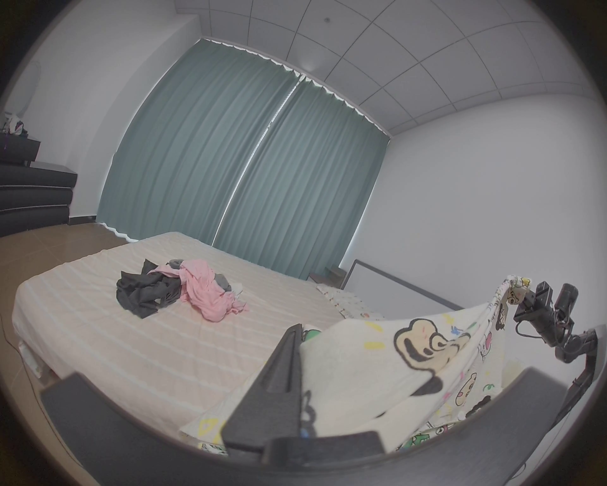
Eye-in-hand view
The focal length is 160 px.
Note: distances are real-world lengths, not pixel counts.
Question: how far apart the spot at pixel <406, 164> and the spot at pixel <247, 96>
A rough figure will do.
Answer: ~212 centimeters.

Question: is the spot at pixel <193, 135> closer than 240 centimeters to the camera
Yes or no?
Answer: Yes.

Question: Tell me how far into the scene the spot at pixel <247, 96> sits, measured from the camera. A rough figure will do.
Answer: ~149 centimeters.

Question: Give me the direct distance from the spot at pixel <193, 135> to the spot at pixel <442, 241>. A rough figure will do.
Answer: ~265 centimeters.

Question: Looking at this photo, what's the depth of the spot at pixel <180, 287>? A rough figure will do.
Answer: ~58 centimeters.

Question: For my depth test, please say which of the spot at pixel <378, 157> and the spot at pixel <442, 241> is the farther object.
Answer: The spot at pixel <378, 157>.

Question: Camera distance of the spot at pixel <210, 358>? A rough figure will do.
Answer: ~39 centimeters.

